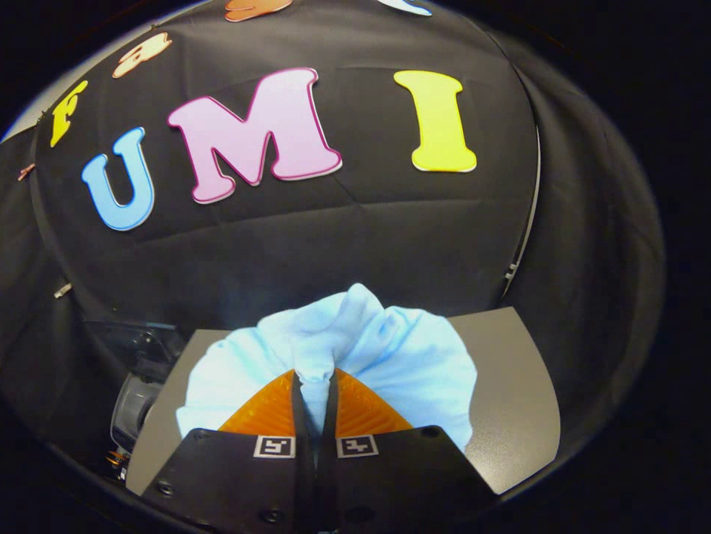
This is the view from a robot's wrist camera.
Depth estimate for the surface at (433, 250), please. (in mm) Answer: 613
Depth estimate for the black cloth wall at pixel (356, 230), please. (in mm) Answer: 564
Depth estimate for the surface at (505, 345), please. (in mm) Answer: 199
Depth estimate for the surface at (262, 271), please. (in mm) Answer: 601
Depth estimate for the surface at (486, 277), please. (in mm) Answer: 688
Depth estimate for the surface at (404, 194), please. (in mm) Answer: 526
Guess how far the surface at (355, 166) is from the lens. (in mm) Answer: 481
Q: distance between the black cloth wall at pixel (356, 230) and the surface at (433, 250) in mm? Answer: 213
